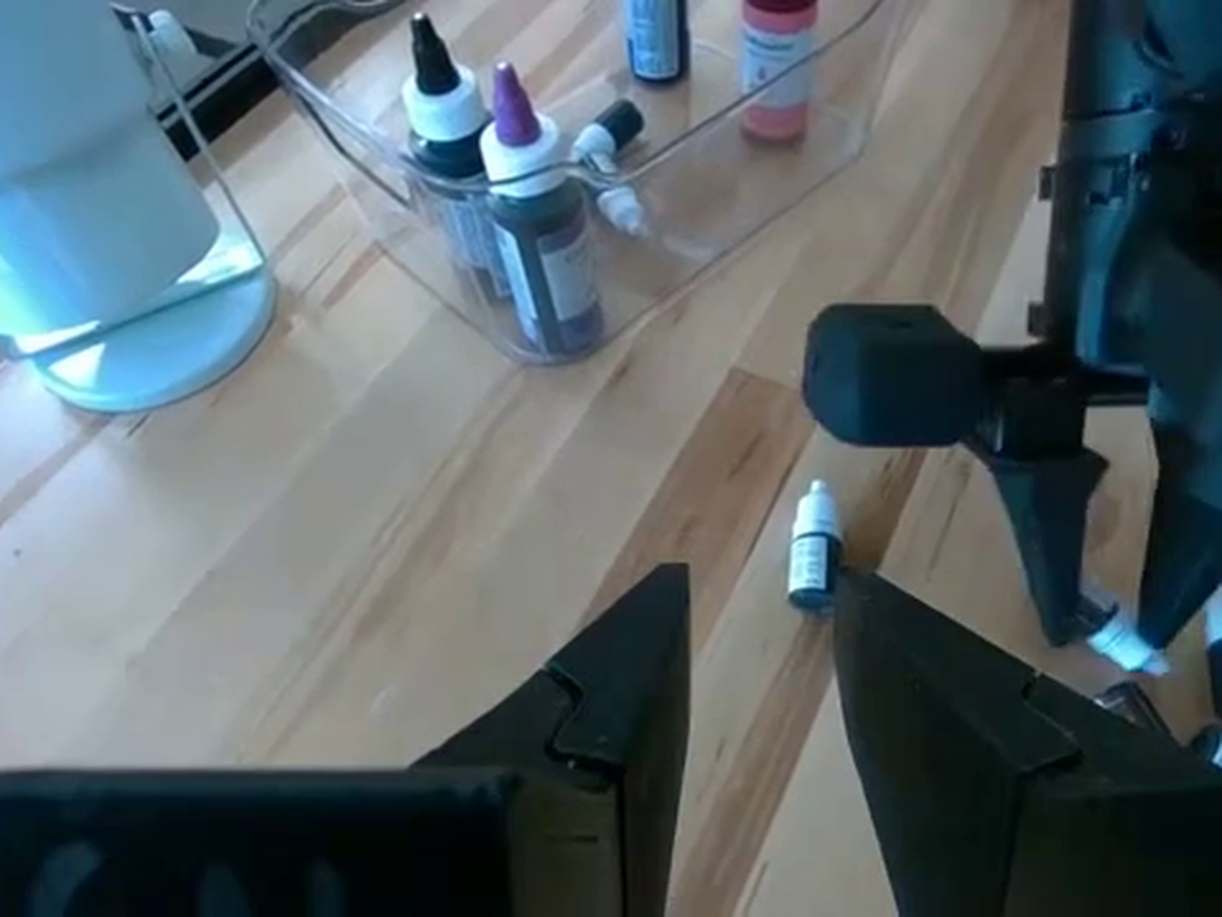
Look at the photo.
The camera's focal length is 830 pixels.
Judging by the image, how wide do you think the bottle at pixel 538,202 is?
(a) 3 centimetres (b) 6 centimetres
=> a
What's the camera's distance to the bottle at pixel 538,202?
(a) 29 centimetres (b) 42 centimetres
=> a
